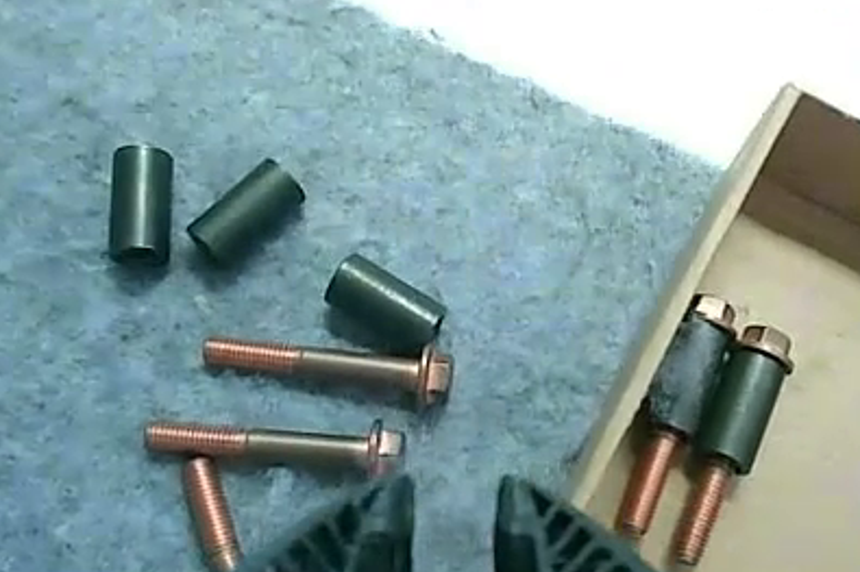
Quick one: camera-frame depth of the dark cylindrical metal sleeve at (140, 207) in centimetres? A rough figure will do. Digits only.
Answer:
29
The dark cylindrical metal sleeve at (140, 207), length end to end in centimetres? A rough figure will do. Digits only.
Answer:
4
